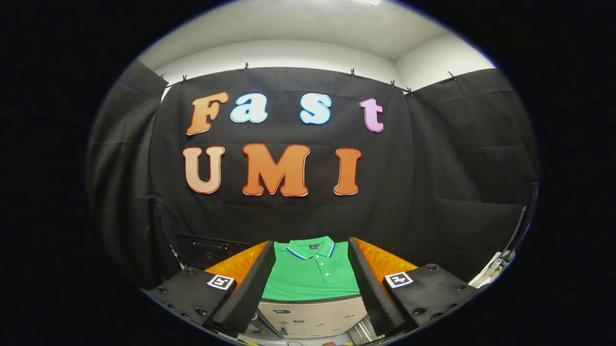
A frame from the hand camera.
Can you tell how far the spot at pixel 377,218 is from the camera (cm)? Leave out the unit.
101.3

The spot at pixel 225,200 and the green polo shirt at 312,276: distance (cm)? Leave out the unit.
72.1

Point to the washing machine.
Washing machine not visible.

